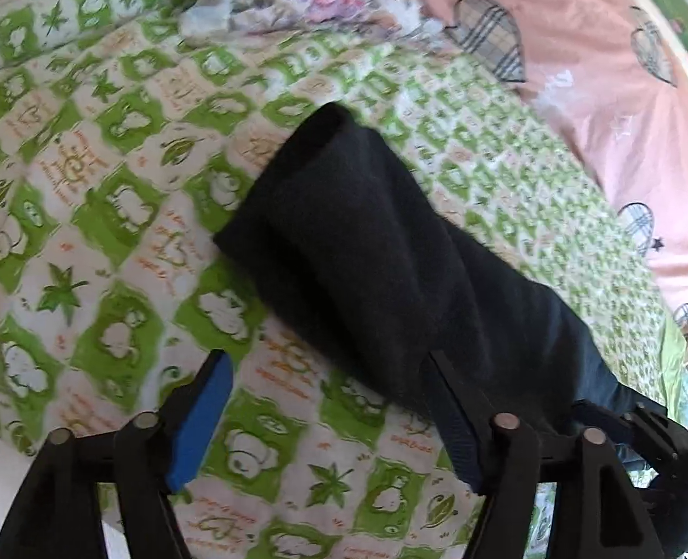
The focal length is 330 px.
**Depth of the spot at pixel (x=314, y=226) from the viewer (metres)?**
It's 0.142 metres away.

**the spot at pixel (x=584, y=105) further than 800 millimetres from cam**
No

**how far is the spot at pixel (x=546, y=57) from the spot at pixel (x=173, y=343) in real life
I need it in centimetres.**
Roughly 66.9 centimetres.

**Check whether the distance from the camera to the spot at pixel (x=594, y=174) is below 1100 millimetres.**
Yes

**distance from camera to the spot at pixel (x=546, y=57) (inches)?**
Maybe 15.8 inches.

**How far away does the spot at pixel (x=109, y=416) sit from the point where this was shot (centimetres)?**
10.2 centimetres from the camera.

